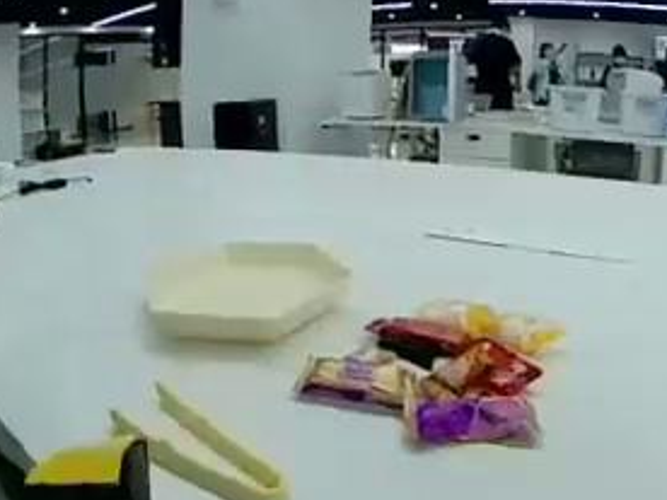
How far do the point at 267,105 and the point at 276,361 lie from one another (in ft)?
9.26

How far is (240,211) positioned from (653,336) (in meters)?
0.68

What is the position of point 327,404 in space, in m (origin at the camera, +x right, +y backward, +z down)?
(-0.007, -0.345, 0.107)

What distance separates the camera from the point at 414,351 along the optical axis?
39.5cm

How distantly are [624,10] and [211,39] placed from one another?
4.58 meters

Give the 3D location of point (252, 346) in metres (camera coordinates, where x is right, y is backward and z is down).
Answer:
(-0.071, -0.428, 0.082)

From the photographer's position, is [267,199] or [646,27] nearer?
[267,199]

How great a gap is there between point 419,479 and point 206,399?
0.17m

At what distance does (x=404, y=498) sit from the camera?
0.25 m

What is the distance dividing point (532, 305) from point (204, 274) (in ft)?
1.17

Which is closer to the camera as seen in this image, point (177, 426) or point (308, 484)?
point (308, 484)

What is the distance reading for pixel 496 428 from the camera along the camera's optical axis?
0.29 m

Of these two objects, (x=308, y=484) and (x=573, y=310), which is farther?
(x=573, y=310)

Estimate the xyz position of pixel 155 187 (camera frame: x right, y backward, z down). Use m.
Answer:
(-0.419, -1.133, -0.138)

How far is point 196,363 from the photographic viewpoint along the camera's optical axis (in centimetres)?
40.1

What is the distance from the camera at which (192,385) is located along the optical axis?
14.55 inches

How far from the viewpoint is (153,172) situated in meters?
1.31

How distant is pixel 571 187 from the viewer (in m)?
1.00

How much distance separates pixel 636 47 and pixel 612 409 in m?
5.99

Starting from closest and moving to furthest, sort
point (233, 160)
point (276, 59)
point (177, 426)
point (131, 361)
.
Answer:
point (177, 426), point (131, 361), point (233, 160), point (276, 59)

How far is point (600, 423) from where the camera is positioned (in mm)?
287

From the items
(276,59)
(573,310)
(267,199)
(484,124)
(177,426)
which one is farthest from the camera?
(276,59)

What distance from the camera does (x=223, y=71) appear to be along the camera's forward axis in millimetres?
3267
